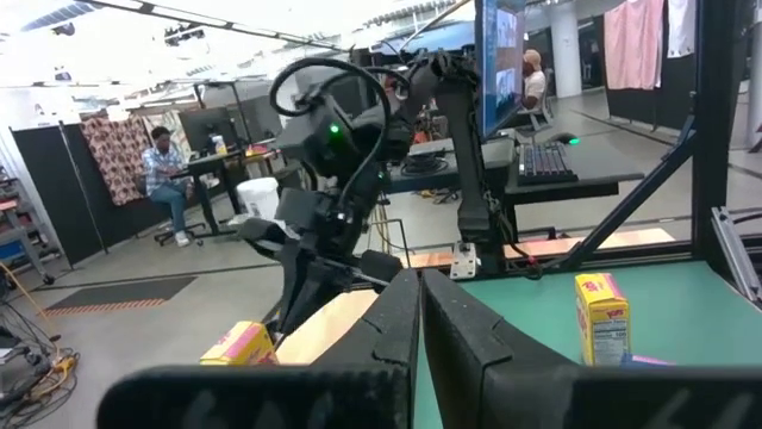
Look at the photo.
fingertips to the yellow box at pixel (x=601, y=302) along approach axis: 10.9 inches
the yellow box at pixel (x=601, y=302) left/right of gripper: right
